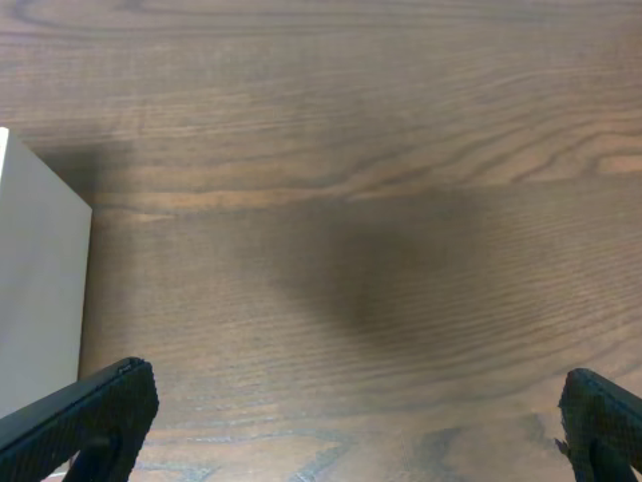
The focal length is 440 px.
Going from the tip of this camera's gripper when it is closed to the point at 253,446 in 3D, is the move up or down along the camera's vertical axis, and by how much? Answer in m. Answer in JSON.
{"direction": "down", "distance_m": 0.098}

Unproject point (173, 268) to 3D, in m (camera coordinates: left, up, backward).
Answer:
(0.109, -0.020, -0.333)

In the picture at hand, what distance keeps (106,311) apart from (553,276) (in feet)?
1.099

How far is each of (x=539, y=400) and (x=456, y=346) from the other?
0.067 meters

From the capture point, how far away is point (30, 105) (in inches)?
15.53

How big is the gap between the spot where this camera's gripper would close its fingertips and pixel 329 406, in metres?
0.212

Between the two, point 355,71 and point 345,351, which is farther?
point 355,71

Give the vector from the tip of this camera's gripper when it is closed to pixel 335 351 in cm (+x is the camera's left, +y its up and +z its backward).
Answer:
(-0.3, -4.3, -21.2)

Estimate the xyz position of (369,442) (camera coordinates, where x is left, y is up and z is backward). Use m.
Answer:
(-0.032, -0.132, -0.283)

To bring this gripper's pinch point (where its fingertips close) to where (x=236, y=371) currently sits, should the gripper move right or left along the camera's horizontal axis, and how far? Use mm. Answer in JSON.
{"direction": "left", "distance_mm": 65}

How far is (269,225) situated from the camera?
0.346 m

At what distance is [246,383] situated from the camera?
29.9cm

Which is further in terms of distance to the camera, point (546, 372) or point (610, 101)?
point (610, 101)

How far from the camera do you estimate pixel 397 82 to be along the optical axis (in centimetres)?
40.6

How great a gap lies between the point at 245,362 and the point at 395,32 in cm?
34.5

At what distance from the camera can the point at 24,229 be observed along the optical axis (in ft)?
0.867

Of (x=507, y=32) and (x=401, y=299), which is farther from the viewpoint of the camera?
(x=507, y=32)

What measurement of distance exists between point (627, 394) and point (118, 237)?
1.125ft

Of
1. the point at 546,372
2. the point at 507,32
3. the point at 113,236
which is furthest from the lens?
the point at 507,32

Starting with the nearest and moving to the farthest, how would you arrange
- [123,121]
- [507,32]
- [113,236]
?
[113,236] → [123,121] → [507,32]

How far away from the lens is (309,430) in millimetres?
287

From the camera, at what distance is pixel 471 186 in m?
0.359

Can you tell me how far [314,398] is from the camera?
29.5 centimetres

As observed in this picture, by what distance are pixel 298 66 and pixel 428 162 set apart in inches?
6.16

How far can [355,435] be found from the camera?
11.21 inches

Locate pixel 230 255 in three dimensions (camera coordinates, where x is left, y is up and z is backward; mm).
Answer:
(68, -11, -337)

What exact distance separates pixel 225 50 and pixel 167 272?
22.6cm
